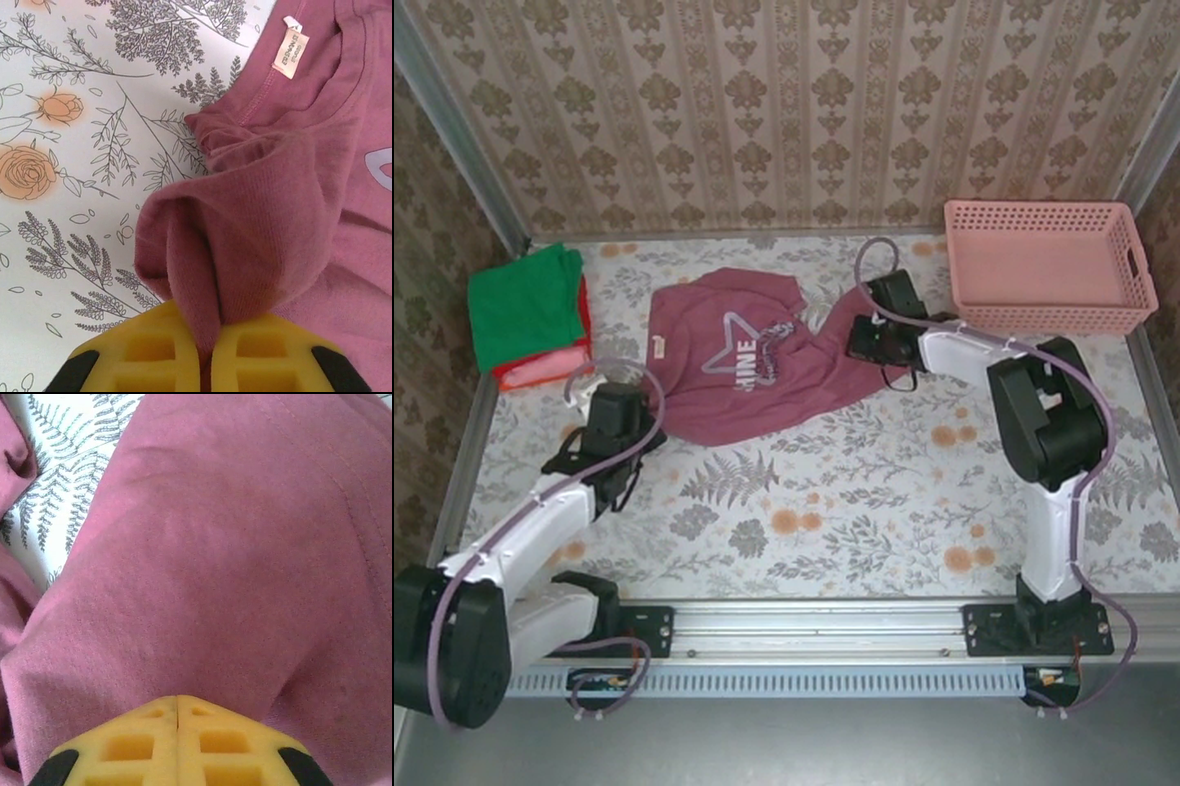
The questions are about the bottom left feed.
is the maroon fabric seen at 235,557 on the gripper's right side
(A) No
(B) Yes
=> (B) Yes
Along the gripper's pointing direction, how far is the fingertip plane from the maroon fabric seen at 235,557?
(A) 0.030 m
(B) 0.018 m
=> (A) 0.030 m
